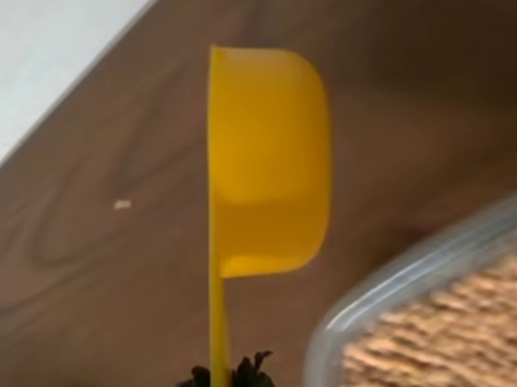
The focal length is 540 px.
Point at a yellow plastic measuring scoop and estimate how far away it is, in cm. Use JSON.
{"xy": [271, 130], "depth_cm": 12.8}
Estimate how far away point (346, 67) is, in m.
0.310
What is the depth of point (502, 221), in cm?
19.1
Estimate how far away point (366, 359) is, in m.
0.219
